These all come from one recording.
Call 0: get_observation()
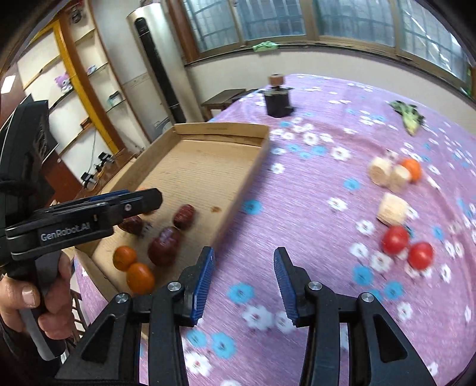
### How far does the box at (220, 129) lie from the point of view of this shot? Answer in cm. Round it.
29 centimetres.

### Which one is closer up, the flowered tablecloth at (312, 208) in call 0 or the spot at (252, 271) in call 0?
The spot at (252, 271) in call 0.

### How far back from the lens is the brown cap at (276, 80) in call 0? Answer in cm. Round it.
30 centimetres.

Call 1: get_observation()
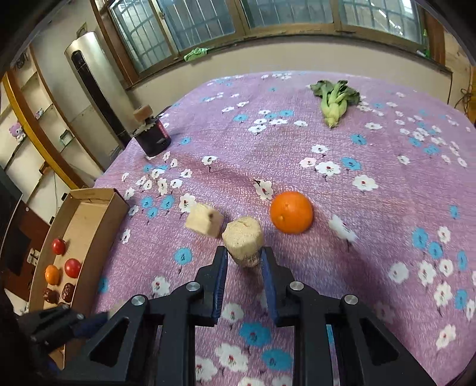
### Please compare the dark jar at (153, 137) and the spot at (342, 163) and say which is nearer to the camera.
The spot at (342, 163).

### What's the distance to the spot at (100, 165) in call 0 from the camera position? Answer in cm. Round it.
142 centimetres.

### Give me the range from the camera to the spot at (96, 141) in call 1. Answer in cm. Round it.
141 centimetres.

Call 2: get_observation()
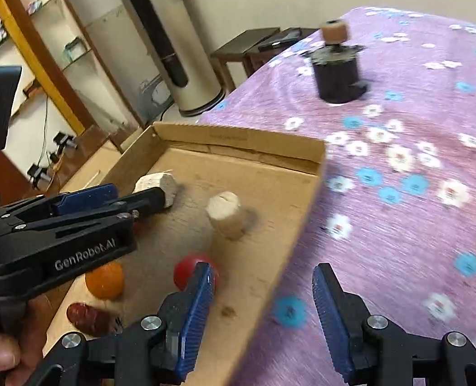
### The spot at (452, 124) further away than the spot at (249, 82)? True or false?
False.

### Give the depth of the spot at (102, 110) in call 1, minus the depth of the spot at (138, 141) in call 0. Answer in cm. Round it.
-58 centimetres.

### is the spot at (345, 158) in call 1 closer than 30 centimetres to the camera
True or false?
True.

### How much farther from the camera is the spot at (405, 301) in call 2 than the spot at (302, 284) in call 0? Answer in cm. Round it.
6 centimetres.

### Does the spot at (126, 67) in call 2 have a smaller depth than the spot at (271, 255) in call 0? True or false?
False.

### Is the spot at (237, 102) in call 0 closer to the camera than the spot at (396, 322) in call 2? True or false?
False.

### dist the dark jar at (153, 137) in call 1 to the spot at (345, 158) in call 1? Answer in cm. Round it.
30 centimetres.

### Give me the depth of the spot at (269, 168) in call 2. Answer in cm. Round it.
25 centimetres.

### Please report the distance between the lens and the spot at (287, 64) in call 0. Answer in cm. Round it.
103 centimetres.

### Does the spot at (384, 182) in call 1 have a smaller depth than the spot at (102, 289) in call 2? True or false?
True.

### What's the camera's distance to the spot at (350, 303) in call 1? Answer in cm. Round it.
6 centimetres.

